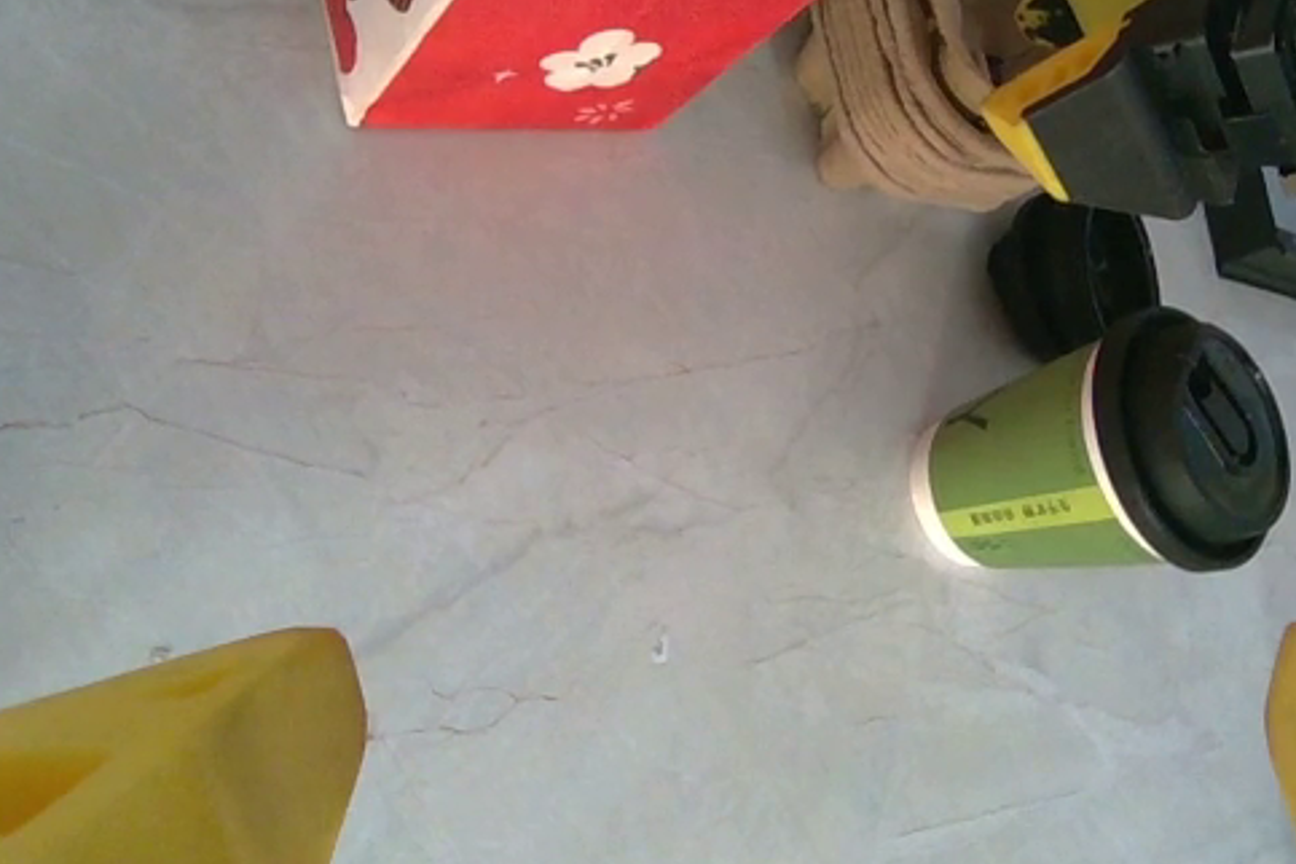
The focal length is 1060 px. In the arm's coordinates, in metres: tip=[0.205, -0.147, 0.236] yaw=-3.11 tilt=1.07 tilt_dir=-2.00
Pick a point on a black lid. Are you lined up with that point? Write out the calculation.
Black lid: at (1184, 411)
Where the gripper would land if it went straight down: (220, 751)
Error right in the picture ≈ 0.226 m
Error up in the picture ≈ 0.096 m
Picture right, in the arm's axes = (cos(yaw), sin(yaw)) = (cos(-3.11), sin(-3.11)) = (-1.000, -0.032)
Picture up, in the arm's axes = (-sin(yaw), cos(yaw)) = (0.032, -1.000)
Move = error right × picture right + error up × picture up = 0.226 × (-1.000, -0.032) + 0.096 × (0.032, -1.000) = (-0.223, -0.103) m
New position = tip + move = (0.205, -0.147) + (-0.223, -0.103) = (-0.018, -0.250) m
Distance to move = √((-0.223)² + (-0.103)²) = 0.246 m
Lined up (within 0.02 m)? 0.246 ≥ 0.02, so no
